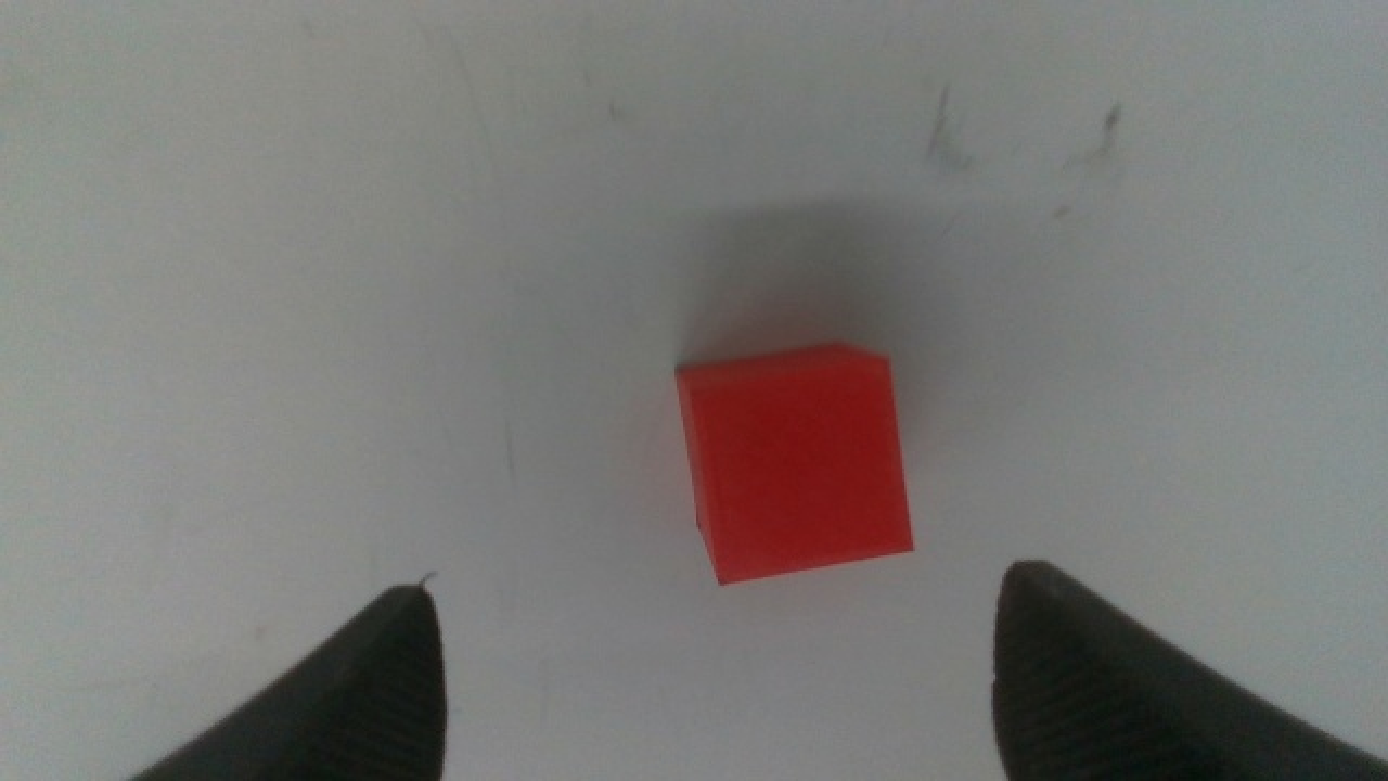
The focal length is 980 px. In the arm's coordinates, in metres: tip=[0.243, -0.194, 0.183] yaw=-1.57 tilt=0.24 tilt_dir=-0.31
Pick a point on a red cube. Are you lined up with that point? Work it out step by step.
Red cube: pixel (792, 461)
Where the gripper would land: (673, 417)
Gap right in the picture ≈ 0.026 m
Gap up in the picture ≈ -0.005 m
Picture right, in the arm's axes = (cos(yaw), sin(yaw)) = (cos(-1.57), sin(-1.57)) = (0.001, -1.000)
Picture up, in the arm's axes = (-sin(yaw), cos(yaw)) = (1.000, 0.001)
Move = gap right × picture right + gap up × picture up = 0.026 × (0.001, -1.000) + (-0.005) × (1.000, 0.001) = (-0.005, -0.026) m
Goal = tip + move = (0.243, -0.194) + (-0.005, -0.026) = (0.238, -0.220) m
Length of the move = √((-0.005)² + (-0.026)²) = 0.026 m
Lined up (within 0.02 m)? 0.026 ≥ 0.02, so no
